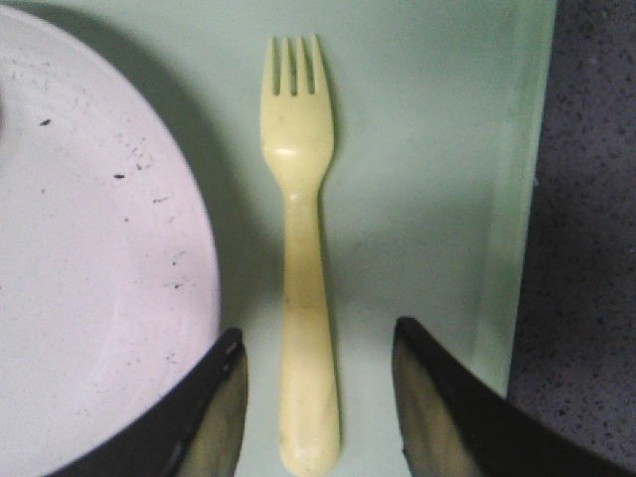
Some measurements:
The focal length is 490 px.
### How much distance separates the camera from the cream-white speckled plate at pixel <90, 258>? In meters, please. Digits only.
0.182

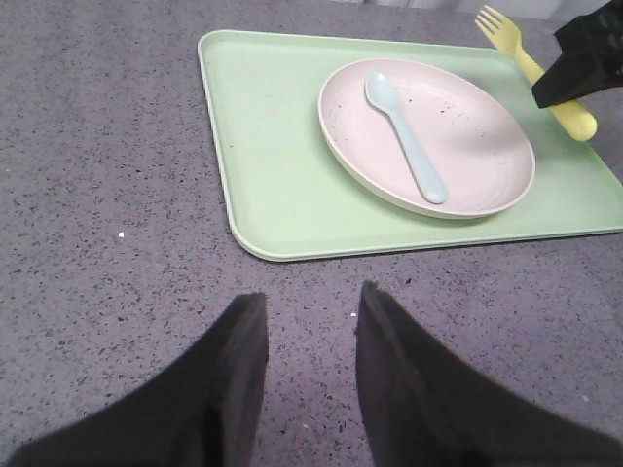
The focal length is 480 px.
### How much distance separates the camera from the tray at pixel <274, 165>? In meters, please. Digits only.
0.387

